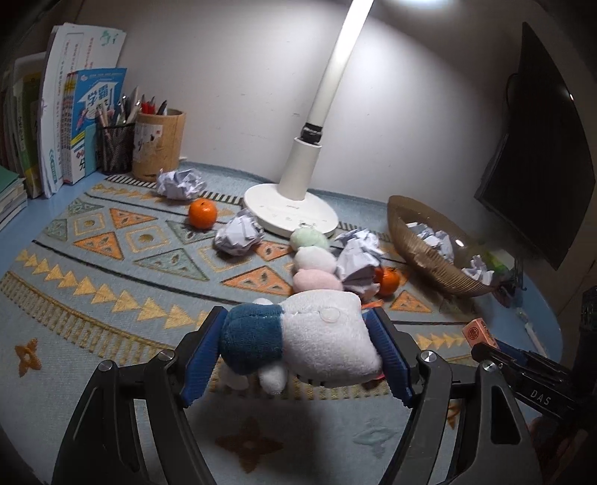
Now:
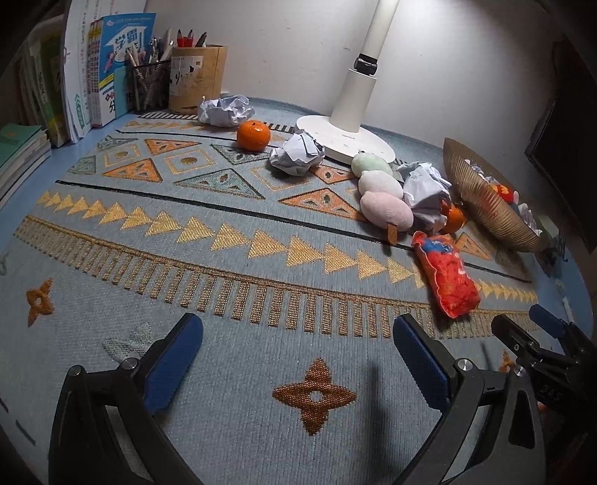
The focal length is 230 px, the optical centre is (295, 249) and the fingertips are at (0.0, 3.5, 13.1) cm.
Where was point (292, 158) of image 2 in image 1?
[233, 242]
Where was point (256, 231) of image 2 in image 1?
[200, 312]
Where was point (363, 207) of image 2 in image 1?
[294, 286]
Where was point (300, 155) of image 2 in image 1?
[240, 238]
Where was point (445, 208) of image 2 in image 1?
[379, 274]
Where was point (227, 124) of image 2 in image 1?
[181, 198]
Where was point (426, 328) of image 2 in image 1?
[351, 389]
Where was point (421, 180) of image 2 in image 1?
[352, 253]
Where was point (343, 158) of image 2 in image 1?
[283, 232]
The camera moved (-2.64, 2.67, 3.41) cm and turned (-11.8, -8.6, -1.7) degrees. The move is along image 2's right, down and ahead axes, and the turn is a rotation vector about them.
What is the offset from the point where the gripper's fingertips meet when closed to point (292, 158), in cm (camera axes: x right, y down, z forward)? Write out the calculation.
In image 1: (233, 242)
Lens distortion: too large to triangulate
Depth by eye ≈ 19.9 cm
Right of the camera ≈ -0.3 cm
Down from the camera ≈ -8.3 cm
Offset = (right, down, depth) − fingertips = (-0.3, -8.3, 19.9) − (0.0, 3.5, 13.1) = (-0.3, -11.8, 6.8) cm
Would the fingertips close on that exact spot? no
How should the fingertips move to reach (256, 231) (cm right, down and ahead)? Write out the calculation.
In image 1: (200, 312)
Lens distortion: too large to triangulate
Depth by eye ≈ 16.7 cm
Right of the camera = (x − centre x) × depth ÷ focal length = (256 − 295) × 16.7 ÷ 230 = -2.8 cm
Down from the camera = (y − centre y) × depth ÷ focal length = (231 − 249) × 16.7 ÷ 230 = -1.3 cm
Offset = (right, down, depth) − fingertips = (-2.8, -1.3, 16.7) − (0.0, 3.5, 13.1) = (-2.8, -4.8, 3.6) cm
Would the fingertips close on that exact spot? no
